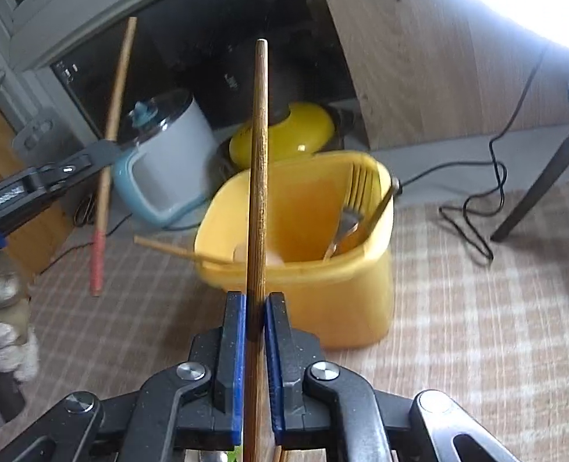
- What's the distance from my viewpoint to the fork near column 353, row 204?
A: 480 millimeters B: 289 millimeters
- B
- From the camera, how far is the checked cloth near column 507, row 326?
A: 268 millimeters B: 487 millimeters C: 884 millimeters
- A
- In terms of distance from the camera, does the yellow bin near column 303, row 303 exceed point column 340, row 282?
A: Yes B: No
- A
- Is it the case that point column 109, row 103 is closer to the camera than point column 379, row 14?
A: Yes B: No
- B
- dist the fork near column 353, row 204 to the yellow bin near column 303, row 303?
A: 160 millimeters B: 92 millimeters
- B
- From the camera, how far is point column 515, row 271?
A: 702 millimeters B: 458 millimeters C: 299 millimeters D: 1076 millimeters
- C
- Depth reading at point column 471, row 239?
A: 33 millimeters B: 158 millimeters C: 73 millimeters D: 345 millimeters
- D
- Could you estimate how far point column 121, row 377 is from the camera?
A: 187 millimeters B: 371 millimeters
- B
